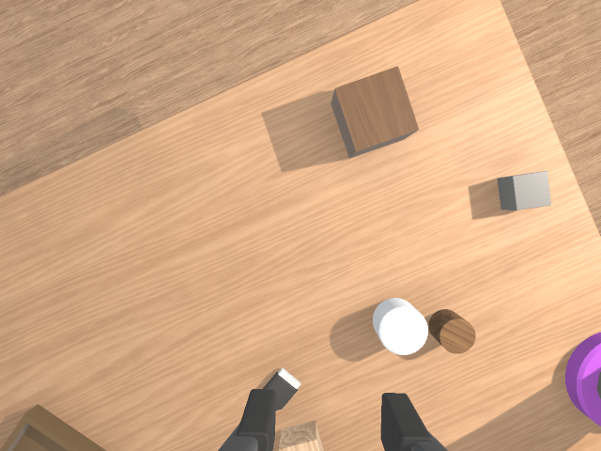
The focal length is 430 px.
Distance of the cylinder @ column 400, row 326 from the lens (inches)? Round it. Spell it out.
Answer: Fourteen inches.
What's the length of the vector from the plug @ column 283, row 387 to the cylinder @ column 400, row 326 (inches)? Round it. Spell it out.
Answer: Five inches.
What's the z-distance of the plug @ column 283, row 387 from the camera (inches)? Round it. Spell it out.
Answer: Sixteen inches.
